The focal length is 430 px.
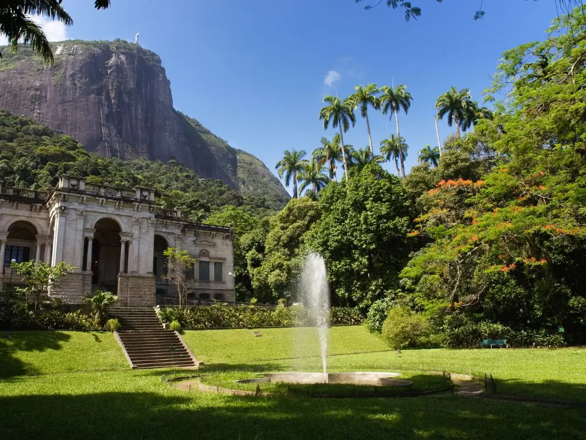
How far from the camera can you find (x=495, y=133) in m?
18.1

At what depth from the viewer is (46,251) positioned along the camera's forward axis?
29.5 metres

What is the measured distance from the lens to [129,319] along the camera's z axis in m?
23.3

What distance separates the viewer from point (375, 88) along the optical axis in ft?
152

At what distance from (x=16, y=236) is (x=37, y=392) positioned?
2721cm

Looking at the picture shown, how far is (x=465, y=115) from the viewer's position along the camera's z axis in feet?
144

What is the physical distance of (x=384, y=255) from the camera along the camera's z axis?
104 feet

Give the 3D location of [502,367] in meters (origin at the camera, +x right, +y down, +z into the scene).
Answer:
(7.06, 4.97, 14.66)

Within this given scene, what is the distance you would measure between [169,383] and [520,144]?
45.8 feet

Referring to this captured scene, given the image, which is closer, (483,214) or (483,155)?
(483,214)

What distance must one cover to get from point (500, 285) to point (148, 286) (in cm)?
2242

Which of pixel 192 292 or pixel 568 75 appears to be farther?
pixel 192 292

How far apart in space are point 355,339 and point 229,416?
21.1 metres

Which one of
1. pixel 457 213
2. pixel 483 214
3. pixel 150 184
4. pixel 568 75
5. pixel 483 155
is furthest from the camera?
pixel 150 184

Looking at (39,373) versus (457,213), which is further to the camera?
(457,213)

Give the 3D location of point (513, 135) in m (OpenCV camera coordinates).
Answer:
(7.66, -2.93, 15.16)

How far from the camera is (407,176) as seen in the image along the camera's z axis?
34.9 m

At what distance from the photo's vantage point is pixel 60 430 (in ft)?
20.4

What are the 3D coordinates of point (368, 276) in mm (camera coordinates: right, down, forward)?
(5615, 4212, 32226)

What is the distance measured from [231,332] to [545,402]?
18.6m

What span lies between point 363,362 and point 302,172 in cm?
3849

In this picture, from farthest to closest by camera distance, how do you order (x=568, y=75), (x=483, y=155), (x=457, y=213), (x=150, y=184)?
(x=150, y=184)
(x=483, y=155)
(x=457, y=213)
(x=568, y=75)

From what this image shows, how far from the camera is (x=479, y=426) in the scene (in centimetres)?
640
